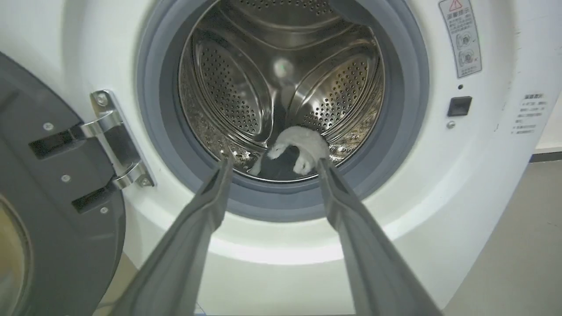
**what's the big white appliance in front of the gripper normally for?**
It's normally used for washing clothes.

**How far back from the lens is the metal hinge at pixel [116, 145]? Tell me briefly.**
About 0.281 meters from the camera.

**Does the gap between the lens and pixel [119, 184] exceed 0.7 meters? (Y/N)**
N

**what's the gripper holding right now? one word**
Nothing

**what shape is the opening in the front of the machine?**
The opening is round.

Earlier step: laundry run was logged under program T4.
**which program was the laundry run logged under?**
Program T4

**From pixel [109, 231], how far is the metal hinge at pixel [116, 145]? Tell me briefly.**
Roughly 0.111 meters in a straight line.

